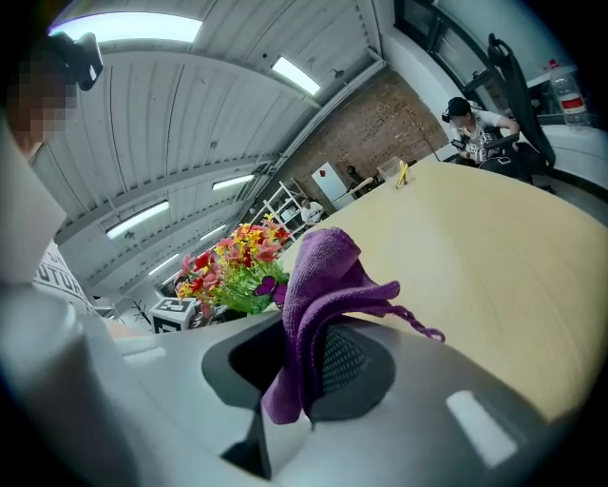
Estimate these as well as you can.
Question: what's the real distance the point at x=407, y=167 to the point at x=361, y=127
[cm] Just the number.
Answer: 350

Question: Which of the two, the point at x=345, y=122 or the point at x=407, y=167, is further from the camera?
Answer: point at x=345, y=122

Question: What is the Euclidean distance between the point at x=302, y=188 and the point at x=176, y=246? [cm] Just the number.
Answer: 487

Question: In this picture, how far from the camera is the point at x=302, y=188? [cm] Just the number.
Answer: 436

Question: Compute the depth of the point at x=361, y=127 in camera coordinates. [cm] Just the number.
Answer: 273

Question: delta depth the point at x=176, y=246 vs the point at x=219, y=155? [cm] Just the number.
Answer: 166

